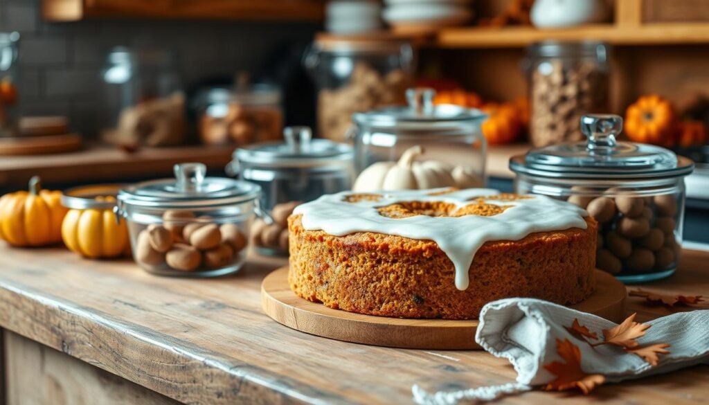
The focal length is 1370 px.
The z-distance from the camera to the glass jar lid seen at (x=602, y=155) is 115.3 cm.
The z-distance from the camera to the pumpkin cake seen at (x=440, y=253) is 99.6 cm.
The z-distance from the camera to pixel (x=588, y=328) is 96.2 cm.
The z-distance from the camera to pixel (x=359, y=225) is 103.2 cm.
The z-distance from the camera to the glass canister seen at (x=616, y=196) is 113.8 cm.
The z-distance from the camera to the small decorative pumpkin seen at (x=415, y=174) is 124.7 cm.
